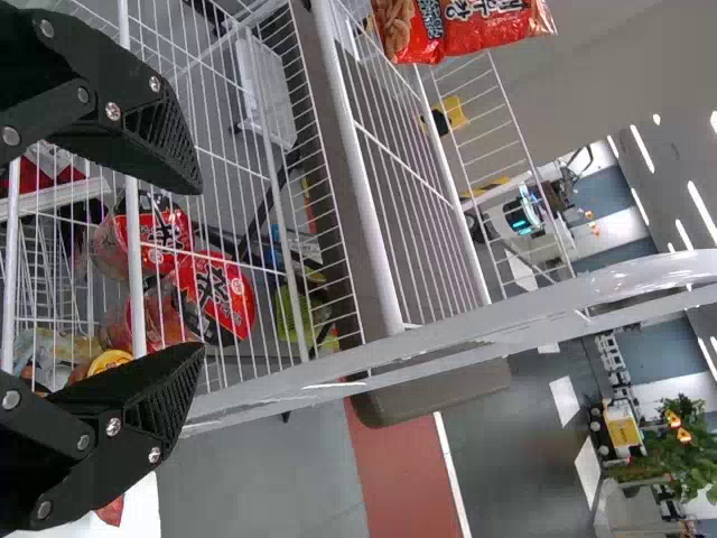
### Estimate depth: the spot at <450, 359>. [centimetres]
I'd say 51.3 cm.

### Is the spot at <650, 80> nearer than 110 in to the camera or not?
Yes.

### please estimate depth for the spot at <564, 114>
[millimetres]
I'd say 1857 mm.

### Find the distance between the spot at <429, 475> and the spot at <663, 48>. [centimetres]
It's about 210.7 cm.

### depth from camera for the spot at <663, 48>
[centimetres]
Approximately 157.8 cm.

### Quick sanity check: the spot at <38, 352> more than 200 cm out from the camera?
No.

